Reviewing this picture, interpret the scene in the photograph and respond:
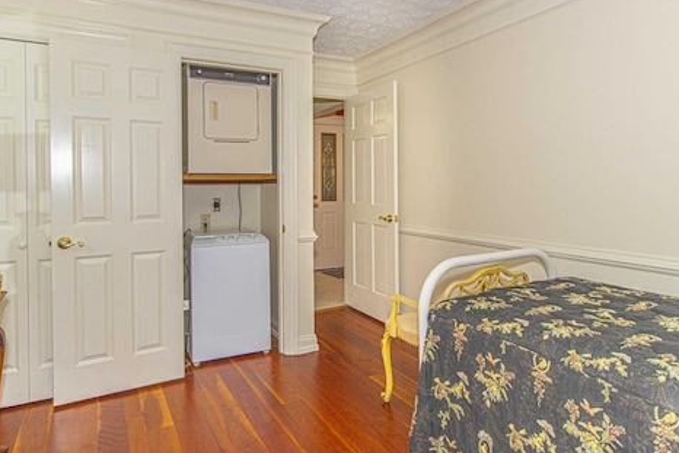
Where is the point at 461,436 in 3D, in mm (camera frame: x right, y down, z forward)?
(478, 831, 1777)

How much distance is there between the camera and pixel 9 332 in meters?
2.33

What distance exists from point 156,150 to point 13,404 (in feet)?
5.49

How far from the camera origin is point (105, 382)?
2.51m

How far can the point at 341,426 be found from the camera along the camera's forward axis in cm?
228

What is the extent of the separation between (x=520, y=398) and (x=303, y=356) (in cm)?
192

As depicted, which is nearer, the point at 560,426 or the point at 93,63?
the point at 560,426

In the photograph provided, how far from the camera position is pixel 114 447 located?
6.67 feet

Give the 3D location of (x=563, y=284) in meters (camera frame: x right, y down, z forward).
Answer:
(1.11, 0.28, 2.20)

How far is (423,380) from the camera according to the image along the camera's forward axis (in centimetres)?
191

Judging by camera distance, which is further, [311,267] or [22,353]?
[311,267]

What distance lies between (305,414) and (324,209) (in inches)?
168

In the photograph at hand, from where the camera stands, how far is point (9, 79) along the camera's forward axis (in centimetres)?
222

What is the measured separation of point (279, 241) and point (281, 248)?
6 centimetres

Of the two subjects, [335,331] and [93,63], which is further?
[335,331]

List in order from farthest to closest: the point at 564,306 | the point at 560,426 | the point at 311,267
the point at 311,267
the point at 564,306
the point at 560,426

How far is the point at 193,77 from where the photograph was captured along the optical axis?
2912 millimetres

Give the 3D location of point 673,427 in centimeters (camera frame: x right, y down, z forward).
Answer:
(84, 50, 116)

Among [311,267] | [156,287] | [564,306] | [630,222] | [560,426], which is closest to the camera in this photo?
[560,426]

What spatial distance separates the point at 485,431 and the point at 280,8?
9.02 feet

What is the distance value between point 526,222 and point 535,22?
122 cm

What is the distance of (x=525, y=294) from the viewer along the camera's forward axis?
78.2 inches

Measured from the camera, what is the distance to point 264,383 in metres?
2.73
